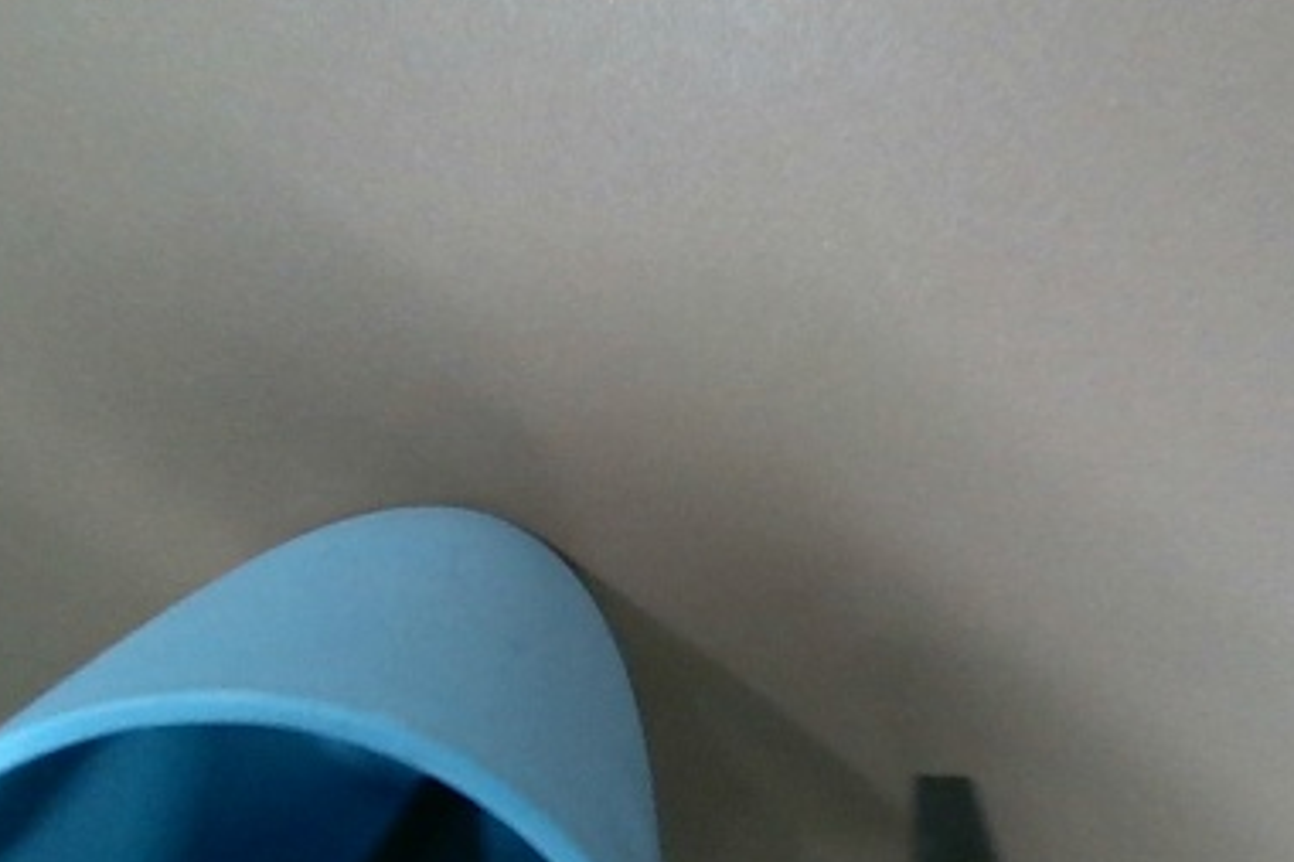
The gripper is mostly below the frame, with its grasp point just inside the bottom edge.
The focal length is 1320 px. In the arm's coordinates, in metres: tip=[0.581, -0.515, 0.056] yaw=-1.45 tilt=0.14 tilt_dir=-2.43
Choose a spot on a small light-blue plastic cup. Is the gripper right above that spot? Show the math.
Small light-blue plastic cup: pixel (287, 843)
Where the gripper would land: (689, 663)
Offset right in the picture ≈ -0.058 m
Offset up in the picture ≈ -0.012 m
Picture right, in the arm's axes = (cos(yaw), sin(yaw)) = (cos(-1.45), sin(-1.45)) = (0.121, -0.993)
Picture up, in the arm's axes = (-sin(yaw), cos(yaw)) = (0.993, 0.121)
Move = offset right × picture right + offset up × picture up = -0.058 × (0.121, -0.993) + (-0.012) × (0.993, 0.121) = (-0.019, 0.056) m
Goal = tip + move = (0.581, -0.515) + (-0.019, 0.056) = (0.562, -0.459) m
Distance to move = √((-0.019)² + 0.056²) = 0.059 m
Lined up (within 0.02 m)? 0.059 ≥ 0.02, so no
